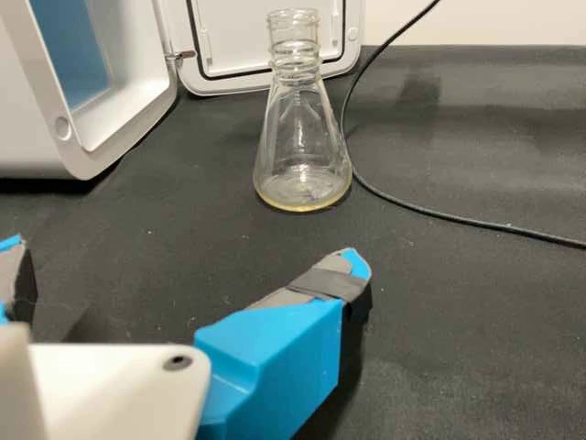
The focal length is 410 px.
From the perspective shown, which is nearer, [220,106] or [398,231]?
[398,231]

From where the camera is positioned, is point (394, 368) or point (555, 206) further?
point (555, 206)

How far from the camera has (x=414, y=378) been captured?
195mm

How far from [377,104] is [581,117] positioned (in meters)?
0.210

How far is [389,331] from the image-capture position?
21.9 centimetres

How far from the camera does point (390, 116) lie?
18.34 inches

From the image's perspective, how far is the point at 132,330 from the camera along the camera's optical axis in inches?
9.13

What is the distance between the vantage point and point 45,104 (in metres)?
0.313

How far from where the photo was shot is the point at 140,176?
1.276ft

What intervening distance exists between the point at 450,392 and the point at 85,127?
411 millimetres

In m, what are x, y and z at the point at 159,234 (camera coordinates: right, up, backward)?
(-0.098, -0.010, -0.308)

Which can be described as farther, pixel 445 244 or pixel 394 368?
pixel 445 244

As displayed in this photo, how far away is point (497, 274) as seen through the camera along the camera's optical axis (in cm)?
24.9

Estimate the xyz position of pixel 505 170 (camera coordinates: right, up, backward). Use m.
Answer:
(0.181, 0.043, -0.348)

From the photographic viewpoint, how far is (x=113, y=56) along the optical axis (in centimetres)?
52.7

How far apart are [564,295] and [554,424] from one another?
8.4 centimetres

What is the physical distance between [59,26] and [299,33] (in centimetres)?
33.0

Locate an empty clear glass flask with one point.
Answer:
(302, 137)

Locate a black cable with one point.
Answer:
(439,214)
